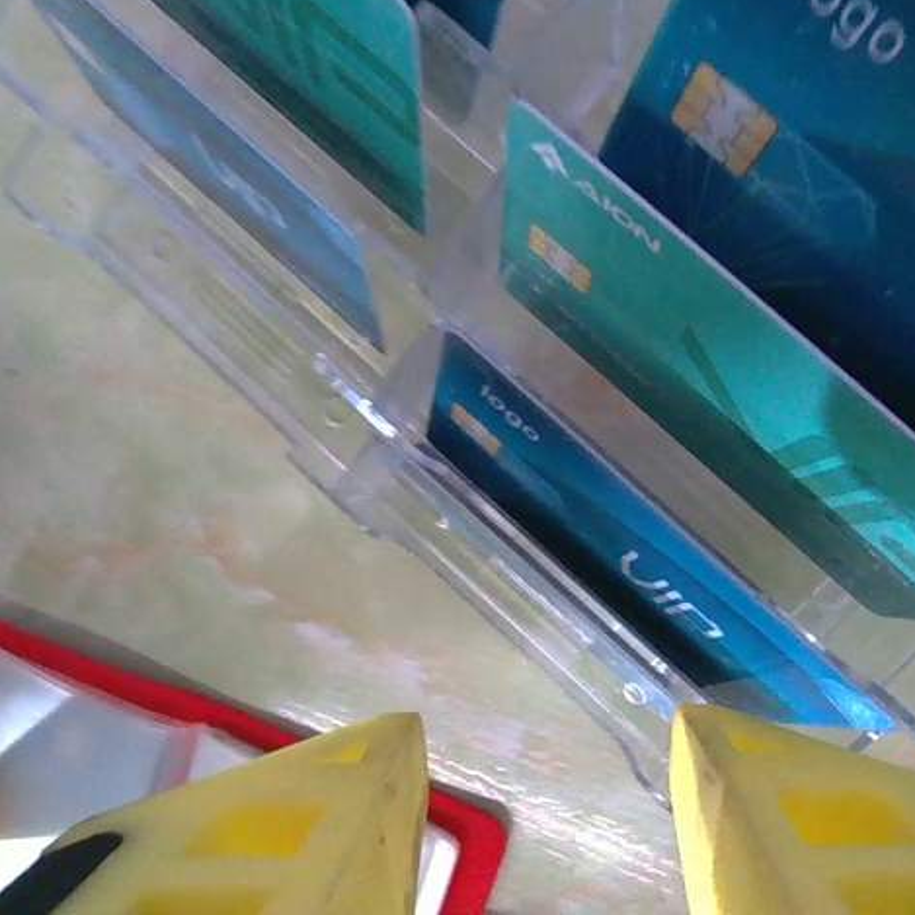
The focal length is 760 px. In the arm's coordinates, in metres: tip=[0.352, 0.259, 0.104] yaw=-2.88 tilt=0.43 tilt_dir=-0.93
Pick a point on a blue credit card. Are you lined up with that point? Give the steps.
Blue credit card: pixel (578, 506)
Going straight down, the gripper lands at: (609, 586)
Gap right in the picture ≈ -0.001 m
Gap up in the picture ≈ 0.025 m
Picture right, in the arm's axes = (cos(yaw), sin(yaw)) = (cos(-2.88), sin(-2.88)) = (-0.966, -0.259)
Picture up, in the arm's axes = (-sin(yaw), cos(yaw)) = (0.259, -0.966)
Move = gap right × picture right + gap up × picture up = -0.001 × (-0.966, -0.259) + 0.025 × (0.259, -0.966) = (0.007, -0.024) m
Goal = tip + move = (0.352, 0.259) + (0.007, -0.024) = (0.359, 0.235) m
Length of the move = √(0.007² + (-0.024)²) = 0.025 m
Lined up (within 0.02 m)? 0.025 ≥ 0.02, so no
